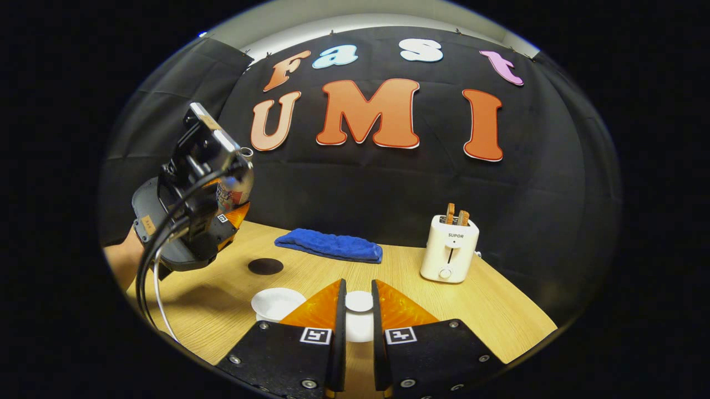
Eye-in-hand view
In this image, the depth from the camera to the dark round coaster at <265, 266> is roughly 39.9 centimetres.
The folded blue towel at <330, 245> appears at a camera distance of 55.2 centimetres.
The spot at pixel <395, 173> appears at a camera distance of 55.6 centimetres.
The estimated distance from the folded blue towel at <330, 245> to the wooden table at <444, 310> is 40.2 centimetres.
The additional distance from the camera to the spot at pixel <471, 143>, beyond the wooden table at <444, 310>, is 19.1 centimetres.
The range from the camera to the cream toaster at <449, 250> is 33.6 centimetres.
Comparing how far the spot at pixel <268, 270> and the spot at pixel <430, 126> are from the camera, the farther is the spot at pixel <430, 126>.
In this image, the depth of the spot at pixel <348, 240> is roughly 60.8 centimetres.
